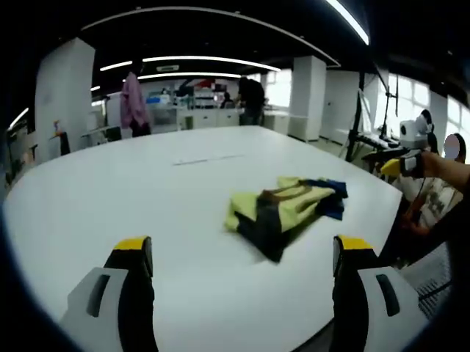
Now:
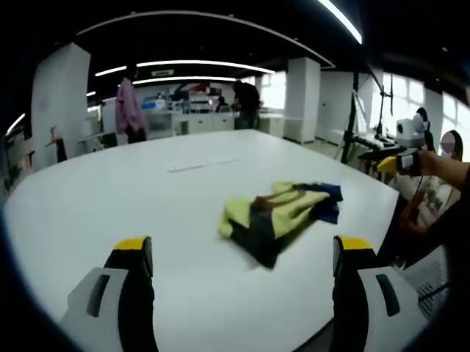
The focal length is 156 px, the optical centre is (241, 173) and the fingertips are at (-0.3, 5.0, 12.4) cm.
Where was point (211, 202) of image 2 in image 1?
[216, 196]
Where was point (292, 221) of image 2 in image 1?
[299, 215]
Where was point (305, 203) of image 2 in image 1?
[311, 198]
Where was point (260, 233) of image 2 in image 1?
[267, 226]
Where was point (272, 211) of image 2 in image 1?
[278, 204]
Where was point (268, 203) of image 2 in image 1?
[274, 197]
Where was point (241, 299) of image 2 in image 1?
[246, 294]
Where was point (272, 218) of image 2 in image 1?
[279, 211]
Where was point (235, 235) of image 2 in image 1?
[241, 227]
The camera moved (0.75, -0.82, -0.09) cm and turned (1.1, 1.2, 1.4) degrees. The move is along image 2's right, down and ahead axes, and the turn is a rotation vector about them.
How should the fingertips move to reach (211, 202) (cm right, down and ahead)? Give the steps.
In image 1: (216, 196)
Lens distortion: small
Without the rotation = (216, 196) rotated by (-1.1, -1.2, -1.4) degrees = (213, 200)
Shift in x = 213 − 211 = 2 px, too small to triangulate
Estimated depth ≈ 36.8 cm
Right of the camera ≈ -7.2 cm
Down from the camera ≈ 7.2 cm
Offset = (right, down, depth) − fingertips = (-7.2, 7.2, 36.8) − (-0.3, 5.0, 12.4) = (-6.9, 2.2, 24.4) cm
Between the fingers? no
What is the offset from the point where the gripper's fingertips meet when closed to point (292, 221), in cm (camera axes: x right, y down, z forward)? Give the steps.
In image 1: (299, 215)
Lens distortion: small
Without the rotation = (299, 215) rotated by (-1.1, -1.2, -1.4) degrees = (297, 217)
Shift in x = 297 − 292 = 5 px, too small to triangulate
Estimated depth ≈ 26.0 cm
Right of the camera ≈ 9.1 cm
Down from the camera ≈ 8.6 cm
Offset = (right, down, depth) − fingertips = (9.1, 8.6, 26.0) − (-0.3, 5.0, 12.4) = (9.4, 3.6, 13.6) cm
Between the fingers? no
